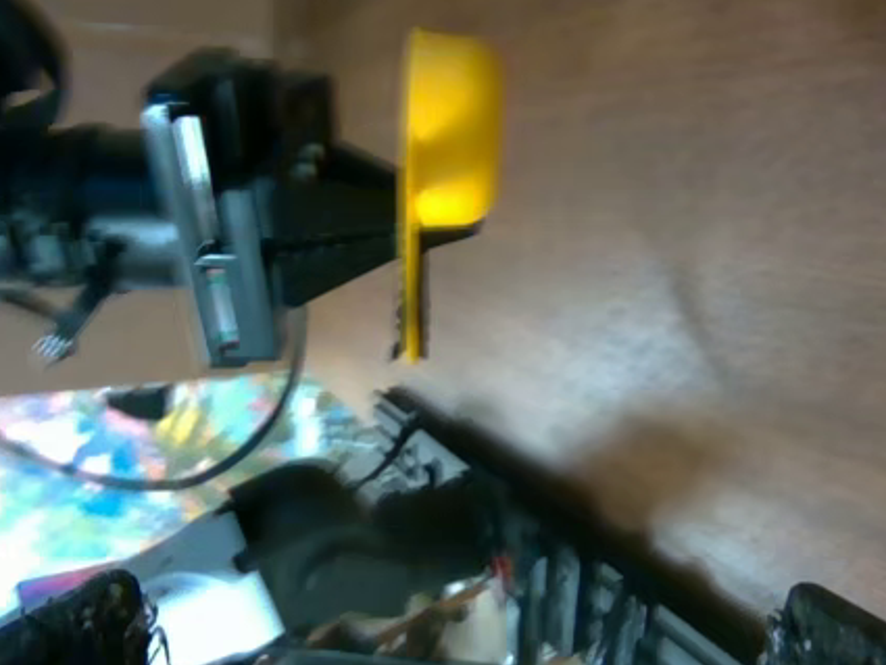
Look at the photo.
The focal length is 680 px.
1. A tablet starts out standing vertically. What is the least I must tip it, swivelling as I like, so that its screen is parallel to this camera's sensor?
27°.
